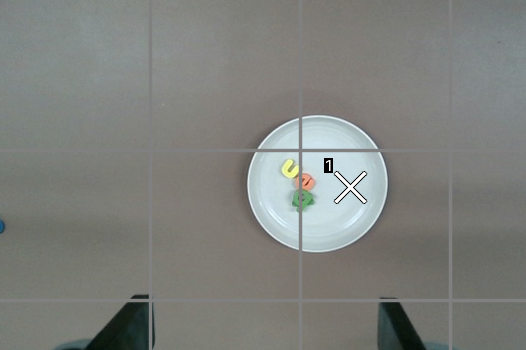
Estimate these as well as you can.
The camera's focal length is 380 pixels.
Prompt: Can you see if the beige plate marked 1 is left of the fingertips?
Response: Nope.

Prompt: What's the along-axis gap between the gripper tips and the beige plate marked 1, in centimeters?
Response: 39.6 cm.

